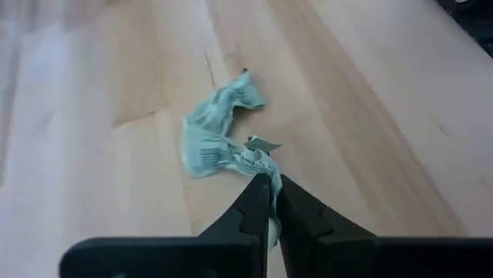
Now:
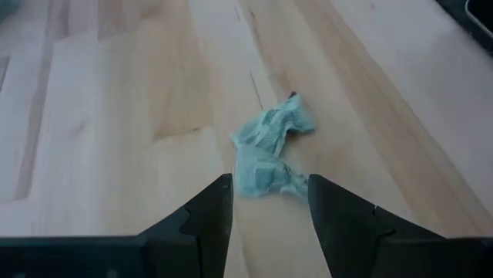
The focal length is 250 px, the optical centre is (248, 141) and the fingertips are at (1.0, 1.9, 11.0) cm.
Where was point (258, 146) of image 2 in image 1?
[208, 125]
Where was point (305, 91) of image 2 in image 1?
[258, 68]
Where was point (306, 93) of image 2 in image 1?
[260, 70]
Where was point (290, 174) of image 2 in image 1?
[233, 152]
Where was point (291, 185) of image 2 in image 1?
[233, 163]
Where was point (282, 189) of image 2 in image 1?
[227, 167]
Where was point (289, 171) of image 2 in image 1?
[232, 149]
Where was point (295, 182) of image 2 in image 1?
[235, 159]
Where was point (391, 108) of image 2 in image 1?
[343, 79]
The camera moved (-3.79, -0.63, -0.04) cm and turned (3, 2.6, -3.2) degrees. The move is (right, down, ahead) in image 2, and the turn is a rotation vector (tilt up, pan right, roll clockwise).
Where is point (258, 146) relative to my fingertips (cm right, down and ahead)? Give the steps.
In image 1: (208, 125)
Lens distortion: small
Without the rotation = (208, 125) rotated by (-3, -2.6, 3.2) degrees = (197, 135)
Shift in x = 197 - 258 = -61 px
Pixels from centre = 197 - 248 = -51 px
Depth = (focal length * move right - pixels from centre * move ahead) / shift = (250 * (-3.79) - (-51) * (-0.04)) / (-61) = (-947.5 - 2.04) / (-61) = -949.54 / (-61) = 15.6 cm
Right of the camera = (x - centre x) * depth / focal length = (258 - 248) * 15.6 / 250 = 0.6 cm
Down from the camera = (y - centre y) * depth / focal length = (146 - 141) * 15.6 / 250 = 0.3 cm
From the fingertips = (right, down, depth) - fingertips = (0.6, 0.3, 15.6) - (1.0, 1.9, 11.0) = (-0.4, -1.6, 4.6) cm
Between the fingers? no
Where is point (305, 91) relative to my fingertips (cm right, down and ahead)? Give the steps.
In image 1: (258, 68)
Lens distortion: small
Without the rotation = (258, 68) rotated by (-3, -2.6, 3.2) degrees = (250, 82)
Shift in x = 250 - 305 = -55 px
Pixels from centre = 250 - 248 = 2 px
Depth = (focal length * move right - pixels from centre * move ahead) / shift = (250 * (-3.79) - 2 * (-0.04)) / (-55) = (-947.5 - (-0.08)) / (-55) = -947.42 / (-55) = 17.2 cm
Right of the camera = (x - centre x) * depth / focal length = (305 - 248) * 17.2 / 250 = 3.9 cm
Down from the camera = (y - centre y) * depth / focal length = (91 - 141) * 17.2 / 250 = -3.4 cm
From the fingertips = (right, down, depth) - fingertips = (3.9, -3.4, 17.2) - (1.0, 1.9, 11.0) = (2.9, -5.3, 6.2) cm
Between the fingers? no
